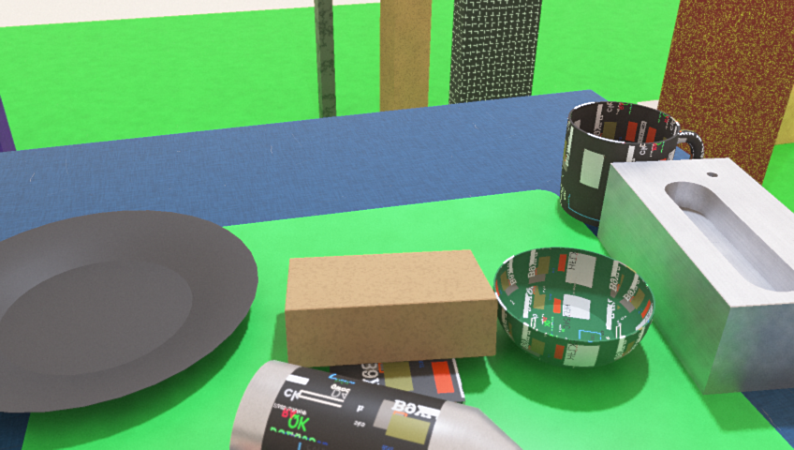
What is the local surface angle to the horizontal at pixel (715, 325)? about 90°
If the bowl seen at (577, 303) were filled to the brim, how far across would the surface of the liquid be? about 9.2 cm
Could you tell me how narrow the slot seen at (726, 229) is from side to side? about 3.3 cm
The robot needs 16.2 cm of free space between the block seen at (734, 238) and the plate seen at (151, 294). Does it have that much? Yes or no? yes
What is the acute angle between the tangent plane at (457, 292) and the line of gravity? about 78°
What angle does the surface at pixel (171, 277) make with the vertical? about 90°
